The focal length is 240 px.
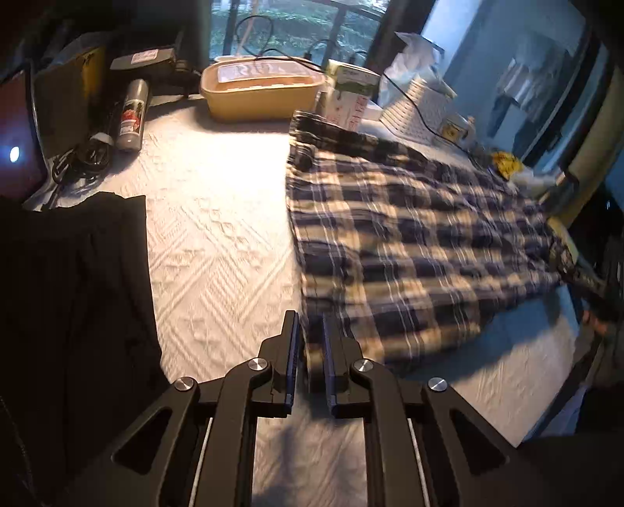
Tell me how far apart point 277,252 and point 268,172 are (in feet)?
0.316

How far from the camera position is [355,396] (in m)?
0.067

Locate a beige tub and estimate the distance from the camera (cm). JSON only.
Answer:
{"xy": [261, 90], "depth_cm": 23.8}

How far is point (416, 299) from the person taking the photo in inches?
5.79

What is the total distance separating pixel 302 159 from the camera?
0.715 ft

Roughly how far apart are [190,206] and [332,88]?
25.1cm

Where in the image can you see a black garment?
(78, 296)

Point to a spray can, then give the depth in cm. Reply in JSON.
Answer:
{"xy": [133, 117], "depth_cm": 17.2}

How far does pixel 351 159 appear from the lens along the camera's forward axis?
0.794 feet

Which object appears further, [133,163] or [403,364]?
[133,163]

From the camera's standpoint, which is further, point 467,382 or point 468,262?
point 468,262

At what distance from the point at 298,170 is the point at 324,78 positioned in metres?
0.175

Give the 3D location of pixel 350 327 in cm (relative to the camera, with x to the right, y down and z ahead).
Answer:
(2.2, 3.8, 13.1)

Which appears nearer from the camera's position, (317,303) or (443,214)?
(317,303)

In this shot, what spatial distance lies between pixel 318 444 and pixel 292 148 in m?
0.247

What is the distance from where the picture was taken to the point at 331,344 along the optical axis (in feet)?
0.294

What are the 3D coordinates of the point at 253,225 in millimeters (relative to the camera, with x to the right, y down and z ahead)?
(-44, -25, 178)

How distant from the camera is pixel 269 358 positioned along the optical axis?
0.083 metres

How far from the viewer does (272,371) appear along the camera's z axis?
76 millimetres

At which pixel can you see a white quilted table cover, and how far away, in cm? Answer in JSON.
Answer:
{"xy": [218, 242], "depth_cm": 16.3}

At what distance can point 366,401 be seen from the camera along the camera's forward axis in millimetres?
65
